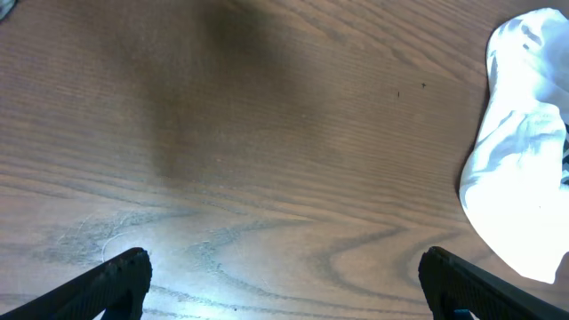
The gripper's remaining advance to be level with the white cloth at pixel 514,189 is 0.237 m.
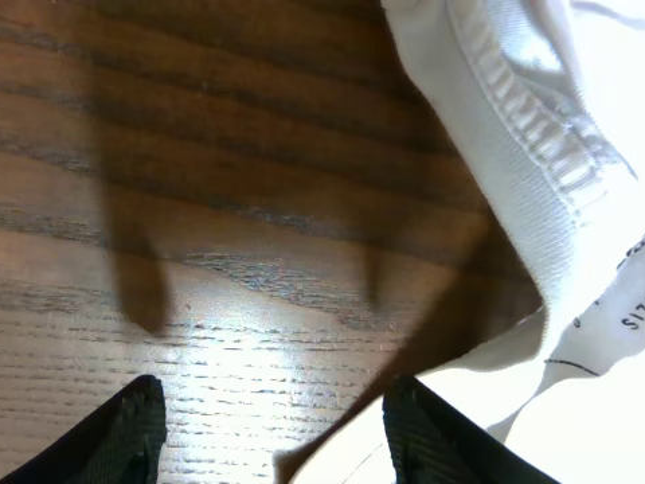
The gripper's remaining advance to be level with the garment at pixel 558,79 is 0.025 m.
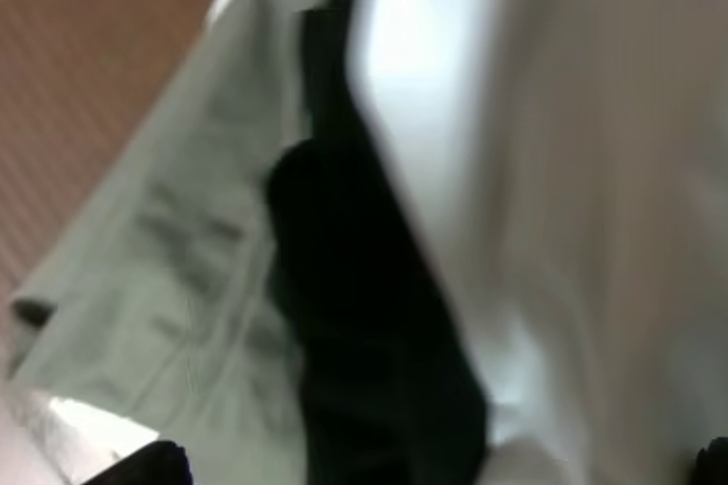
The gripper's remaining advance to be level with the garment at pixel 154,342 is 0.065 m.
